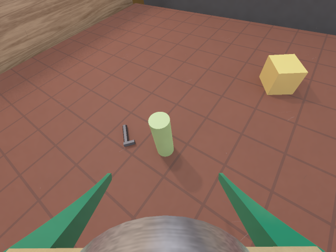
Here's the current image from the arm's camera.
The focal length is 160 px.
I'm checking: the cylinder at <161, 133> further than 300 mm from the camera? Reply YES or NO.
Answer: NO
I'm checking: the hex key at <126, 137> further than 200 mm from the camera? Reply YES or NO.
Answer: YES
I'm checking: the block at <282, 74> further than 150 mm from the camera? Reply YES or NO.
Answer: YES
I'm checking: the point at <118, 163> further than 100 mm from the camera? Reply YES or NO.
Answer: YES
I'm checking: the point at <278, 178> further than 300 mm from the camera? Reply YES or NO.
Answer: NO
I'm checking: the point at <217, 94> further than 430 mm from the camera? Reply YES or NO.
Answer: NO
